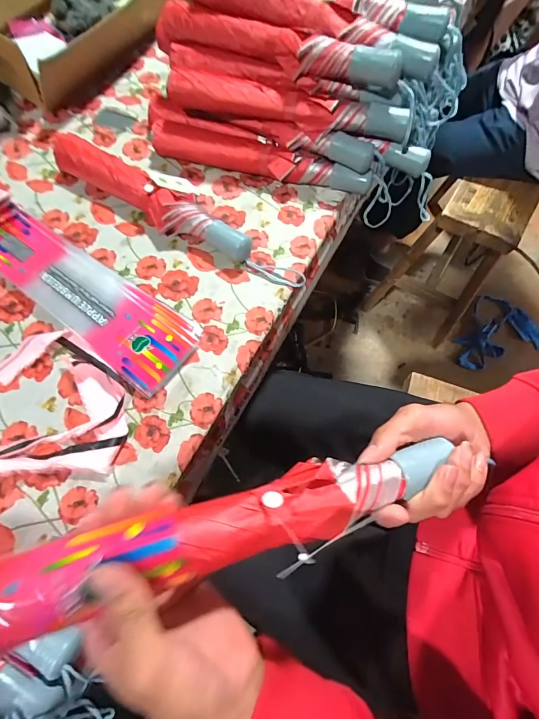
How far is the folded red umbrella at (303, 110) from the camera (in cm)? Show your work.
Edges: (167, 86), (409, 129)
True size ≈ 33.8 cm
Size in the image = √((409 − 167)² + (129 − 86)²) = 246 px
Focal length ≈ 360 px
Distance = focal length × true size / size in the image = 360 × 33.8 / 246 = 49.5 cm
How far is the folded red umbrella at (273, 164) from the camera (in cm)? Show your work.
Edges: (152, 136), (369, 188)
True size ≈ 34.3 cm
Size in the image = √((369 − 152)² + (188 − 136)²) = 223 px
Distance = focal length × true size / size in the image = 360 × 34.3 / 223 = 55.4 cm
